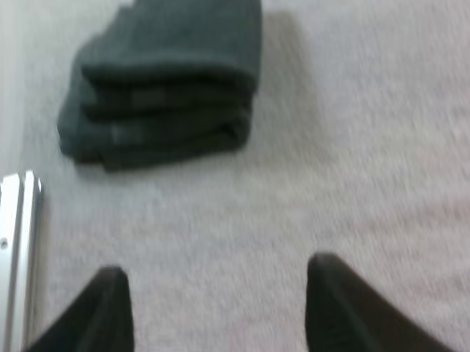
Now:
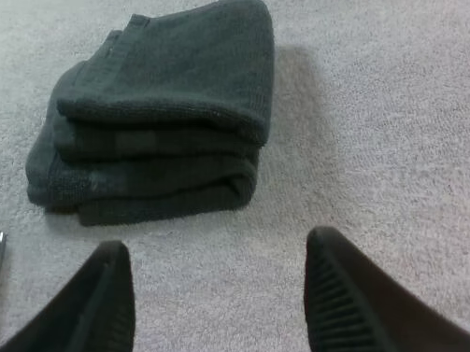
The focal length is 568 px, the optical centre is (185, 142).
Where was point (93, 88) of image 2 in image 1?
[109, 56]
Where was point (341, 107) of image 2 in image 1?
[322, 62]
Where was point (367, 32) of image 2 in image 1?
out of view
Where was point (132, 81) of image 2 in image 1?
[141, 49]
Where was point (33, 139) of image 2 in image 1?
[58, 103]
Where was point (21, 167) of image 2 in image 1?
[51, 128]
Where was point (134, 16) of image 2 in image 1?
out of view
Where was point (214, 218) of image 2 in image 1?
[217, 160]
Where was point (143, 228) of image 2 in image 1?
[158, 171]
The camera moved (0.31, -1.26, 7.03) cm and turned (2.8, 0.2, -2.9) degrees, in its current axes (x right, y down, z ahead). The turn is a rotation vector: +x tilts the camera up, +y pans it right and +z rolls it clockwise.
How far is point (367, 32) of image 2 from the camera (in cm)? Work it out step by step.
In image 1: out of view, so can't triangulate
Depth by eye ≈ 44.8 cm
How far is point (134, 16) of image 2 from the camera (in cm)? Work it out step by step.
In image 1: out of view, so can't triangulate
Depth by eye ≈ 48.2 cm
